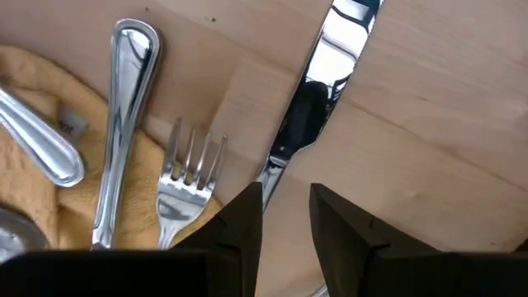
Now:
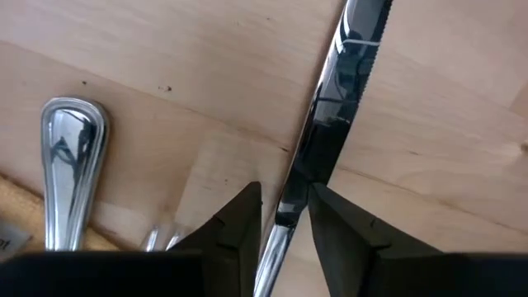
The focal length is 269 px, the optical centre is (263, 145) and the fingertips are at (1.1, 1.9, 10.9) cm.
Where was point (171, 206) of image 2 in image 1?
[205, 125]
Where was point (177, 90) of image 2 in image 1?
[220, 21]
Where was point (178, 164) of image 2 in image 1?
[215, 87]
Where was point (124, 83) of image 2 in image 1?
[178, 12]
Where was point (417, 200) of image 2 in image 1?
[420, 143]
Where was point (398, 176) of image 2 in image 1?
[404, 118]
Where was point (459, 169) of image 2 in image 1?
[465, 119]
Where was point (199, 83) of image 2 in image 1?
[238, 17]
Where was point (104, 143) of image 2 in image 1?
[157, 61]
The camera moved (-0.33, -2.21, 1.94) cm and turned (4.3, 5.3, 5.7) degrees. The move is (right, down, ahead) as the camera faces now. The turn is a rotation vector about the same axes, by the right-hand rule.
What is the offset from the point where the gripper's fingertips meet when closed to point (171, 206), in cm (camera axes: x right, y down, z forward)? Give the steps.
In image 1: (205, 125)
Lens distortion: small
Without the rotation = (205, 125) rotated by (-4.3, -5.3, -5.7) degrees = (178, 152)
Shift in y = 152 - 206 = -54 px
Pixels from centre = 152 - 145 = 7 px
Depth = (focal length * move down - pixels from centre * move ahead) / shift = (269 * (-2.21) - 7 * 1.94) / (-54) = (-594.49 - 13.58) / (-54) = -608.07 / (-54) = 11.3 cm
Right of the camera = (x - centre x) * depth / focal length = (171 - 263) * 11.3 / 269 = -3.9 cm
Down from the camera = (y - centre y) * depth / focal length = (206 - 145) * 11.3 / 269 = 2.6 cm
Offset = (right, down, depth) - fingertips = (-3.9, 2.6, 11.3) - (1.1, 1.9, 10.9) = (-5.0, 0.7, 0.4) cm
Between the fingers? maybe
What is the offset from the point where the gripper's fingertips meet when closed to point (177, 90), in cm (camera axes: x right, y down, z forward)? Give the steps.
In image 1: (220, 21)
Lens distortion: small
Without the rotation = (220, 21) rotated by (-4.3, -5.3, -5.7) degrees = (185, 48)
Shift in y = 48 - 90 = -42 px
Pixels from centre = 48 - 145 = -97 px
Depth = (focal length * move down - pixels from centre * move ahead) / shift = (269 * (-2.21) - (-97) * 1.94) / (-42) = (-594.49 - (-188.18)) / (-42) = -406.31 / (-42) = 9.7 cm
Right of the camera = (x - centre x) * depth / focal length = (177 - 263) * 9.7 / 269 = -3.1 cm
Down from the camera = (y - centre y) * depth / focal length = (90 - 145) * 9.7 / 269 = -2.0 cm
Offset = (right, down, depth) - fingertips = (-3.1, -2.0, 9.7) - (1.1, 1.9, 10.9) = (-4.2, -3.9, -1.2) cm
Between the fingers? no
